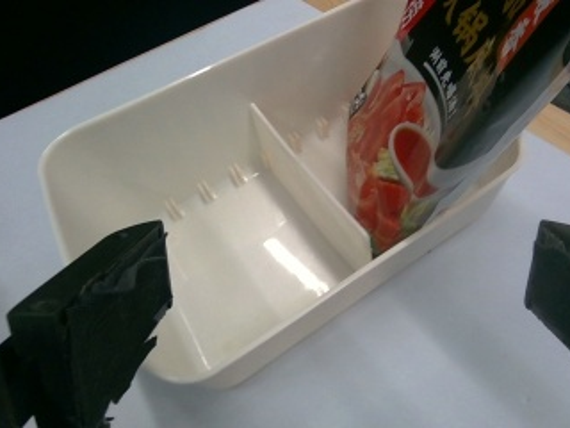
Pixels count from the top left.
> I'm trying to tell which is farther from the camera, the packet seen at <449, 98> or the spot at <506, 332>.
spot at <506, 332>
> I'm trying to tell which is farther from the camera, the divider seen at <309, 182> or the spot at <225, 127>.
spot at <225, 127>
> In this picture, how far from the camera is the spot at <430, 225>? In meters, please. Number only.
0.187
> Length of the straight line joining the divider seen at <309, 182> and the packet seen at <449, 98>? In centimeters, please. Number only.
8.6
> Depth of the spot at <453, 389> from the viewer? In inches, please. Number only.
7.5
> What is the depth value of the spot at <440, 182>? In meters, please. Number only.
0.152
